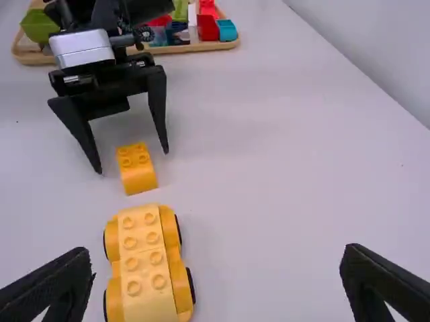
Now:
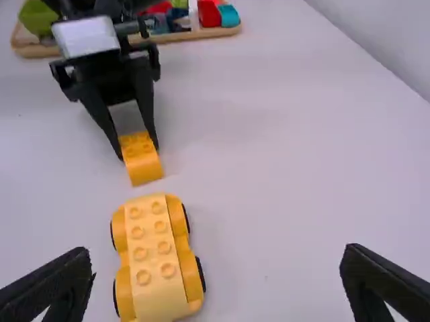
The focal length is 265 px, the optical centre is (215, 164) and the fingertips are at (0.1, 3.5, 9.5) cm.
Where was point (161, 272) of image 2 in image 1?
[152, 283]
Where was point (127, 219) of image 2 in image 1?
[121, 228]
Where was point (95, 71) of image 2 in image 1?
[94, 83]
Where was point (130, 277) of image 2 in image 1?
[120, 287]
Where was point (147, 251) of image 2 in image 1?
[139, 262]
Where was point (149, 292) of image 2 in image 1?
[139, 304]
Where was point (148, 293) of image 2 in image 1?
[138, 304]
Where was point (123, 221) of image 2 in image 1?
[117, 231]
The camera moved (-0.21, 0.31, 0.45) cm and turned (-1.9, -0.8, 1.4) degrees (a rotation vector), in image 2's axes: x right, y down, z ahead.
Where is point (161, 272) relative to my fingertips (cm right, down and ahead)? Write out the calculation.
Match in image 1: (152, 283)
Lens distortion: small
Corrected for the turn = (152, 283) rotated by (1.9, 0.8, -1.4) degrees = (160, 274)
Parallax in y = 274 - 272 = 2 px, too small to triangulate
Estimated depth ≈ 16.9 cm
Right of the camera = (x - centre x) * depth / focal length = (161 - 215) * 16.9 / 265 = -3.4 cm
Down from the camera = (y - centre y) * depth / focal length = (272 - 164) * 16.9 / 265 = 6.9 cm
From the fingertips = (right, down, depth) - fingertips = (-3.4, 6.9, 16.9) - (0.1, 3.5, 9.5) = (-3.5, 3.4, 7.4) cm
Between the fingers? no
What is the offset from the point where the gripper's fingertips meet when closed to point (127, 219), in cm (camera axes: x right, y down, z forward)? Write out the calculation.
Match in image 1: (121, 228)
Lens distortion: small
Corrected for the turn = (121, 228) rotated by (1.9, 0.8, -1.4) degrees = (127, 221)
Parallax in y = 221 - 219 = 2 px, too small to triangulate
Estimated depth ≈ 19.5 cm
Right of the camera = (x - centre x) * depth / focal length = (127 - 215) * 19.5 / 265 = -6.5 cm
Down from the camera = (y - centre y) * depth / focal length = (219 - 164) * 19.5 / 265 = 4.0 cm
From the fingertips = (right, down, depth) - fingertips = (-6.5, 4.0, 19.5) - (0.1, 3.5, 9.5) = (-6.6, 0.5, 10.0) cm
Between the fingers? no
